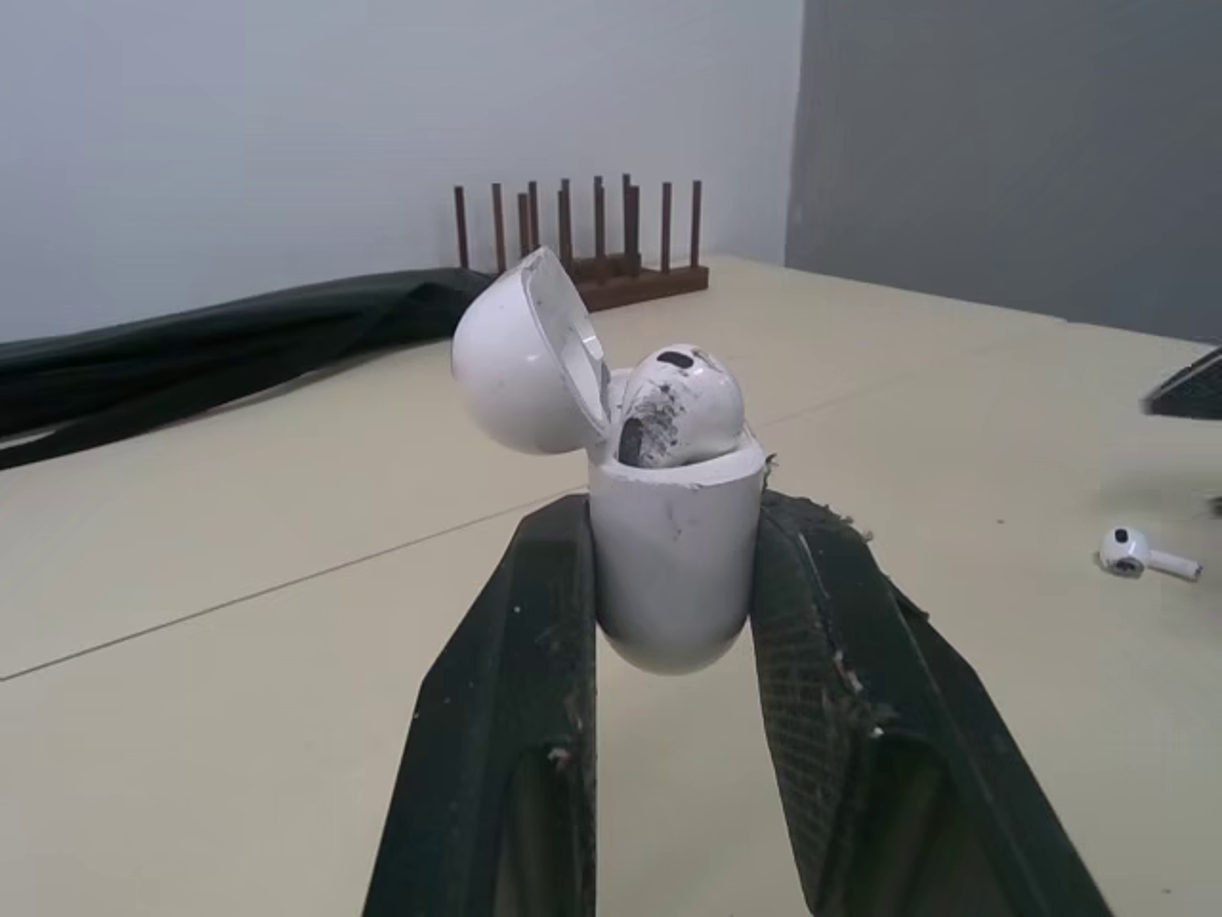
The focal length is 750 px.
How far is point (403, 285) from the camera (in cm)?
54.1
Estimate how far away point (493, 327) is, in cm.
7.9
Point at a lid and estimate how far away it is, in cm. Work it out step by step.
Position in the image: (527, 367)
Opposite edges: (493, 285), (570, 450)
Size in pixels = √((570 − 493)² + (450 − 285)²) = 182 px
Real size ≈ 2.0 cm
Distance from the camera = focal length × real size ÷ size in pixels = 750 × 2.0 ÷ 182 = 8.2 cm
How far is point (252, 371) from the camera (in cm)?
46.5
